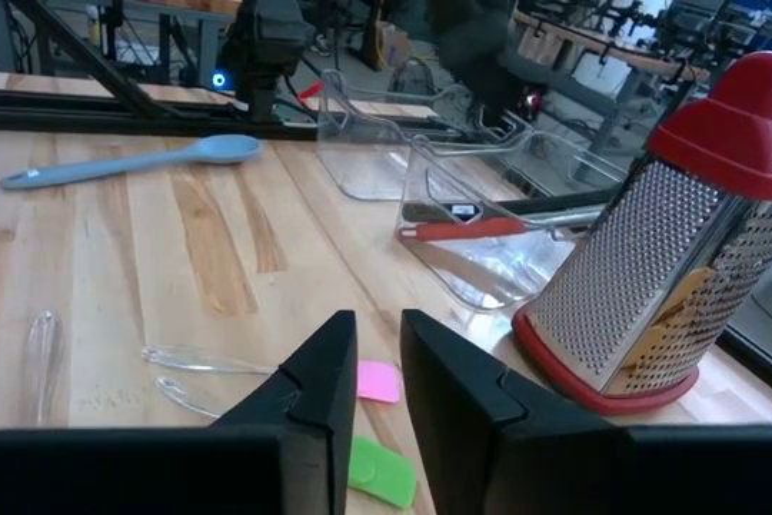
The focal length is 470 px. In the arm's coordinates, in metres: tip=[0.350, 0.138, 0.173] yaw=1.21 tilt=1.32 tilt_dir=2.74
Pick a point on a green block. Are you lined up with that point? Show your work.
Green block: pixel (380, 477)
Spot straight below the gripper: below the picture
Offset right in the picture ~ 0.040 m
Offset up in the picture ~ 0.074 m
Picture right, in the arm's axes = (cos(yaw), sin(yaw)) = (cos(1.21), sin(1.21)) = (0.353, 0.936)
Picture up, in the arm's axes = (-sin(yaw), cos(yaw)) = (-0.936, 0.353)
Move = offset right * picture right + offset up * picture up = 0.040 * (0.353, 0.936) + 0.074 * (-0.936, 0.353) = (-0.055, 0.064) m
Goal = tip + move = (0.350, 0.138) + (-0.055, 0.064) = (0.295, 0.202) m
Distance to move = sqrt((-0.055)**2 + 0.064**2) = 0.084 m
Lined up (within 0.02 m)? 0.084 >= 0.02, so no
